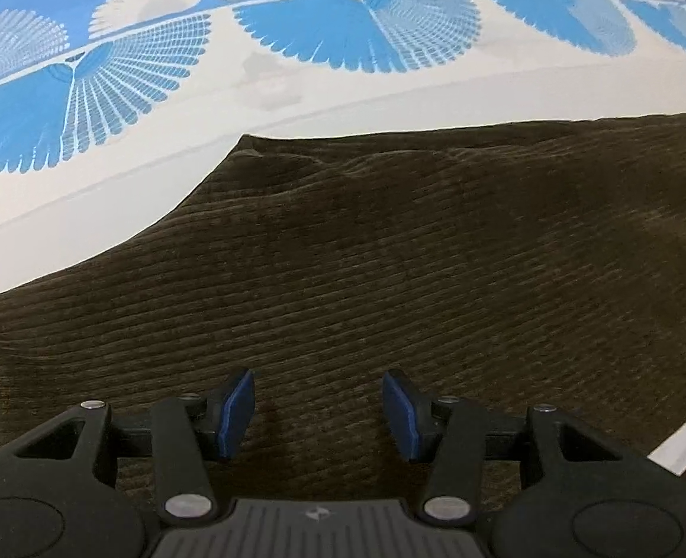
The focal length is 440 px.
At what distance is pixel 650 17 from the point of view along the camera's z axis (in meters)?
0.510

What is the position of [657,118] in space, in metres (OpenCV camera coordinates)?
(0.340, -0.169, 0.360)

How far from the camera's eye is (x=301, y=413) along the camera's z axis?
8.46 inches

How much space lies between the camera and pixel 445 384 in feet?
0.742

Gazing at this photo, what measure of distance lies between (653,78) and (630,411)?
0.451 m

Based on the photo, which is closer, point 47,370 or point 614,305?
point 47,370

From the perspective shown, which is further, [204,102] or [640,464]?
[204,102]

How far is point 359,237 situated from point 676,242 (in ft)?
0.883

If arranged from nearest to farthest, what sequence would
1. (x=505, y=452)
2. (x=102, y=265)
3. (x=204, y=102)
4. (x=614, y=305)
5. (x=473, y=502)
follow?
(x=473, y=502) < (x=505, y=452) < (x=102, y=265) < (x=614, y=305) < (x=204, y=102)

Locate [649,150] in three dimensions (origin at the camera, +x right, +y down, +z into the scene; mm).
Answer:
(280, -114, 317)

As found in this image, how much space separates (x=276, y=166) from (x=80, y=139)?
0.601 feet

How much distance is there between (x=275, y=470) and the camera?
7.94 inches

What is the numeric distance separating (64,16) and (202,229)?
0.400 meters

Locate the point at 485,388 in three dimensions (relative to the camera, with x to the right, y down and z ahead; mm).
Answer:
(78, 60, 228)

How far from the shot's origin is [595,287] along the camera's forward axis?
0.851 ft

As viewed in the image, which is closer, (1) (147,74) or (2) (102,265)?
(2) (102,265)

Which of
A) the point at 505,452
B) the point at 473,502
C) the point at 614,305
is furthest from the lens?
the point at 614,305

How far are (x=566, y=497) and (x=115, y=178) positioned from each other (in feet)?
1.068

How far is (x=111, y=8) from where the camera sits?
0.382m

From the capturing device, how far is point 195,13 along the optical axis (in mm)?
379

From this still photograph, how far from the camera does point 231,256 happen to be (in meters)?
0.240

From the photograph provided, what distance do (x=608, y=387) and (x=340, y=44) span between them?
35.7cm

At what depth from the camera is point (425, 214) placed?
10.24 inches
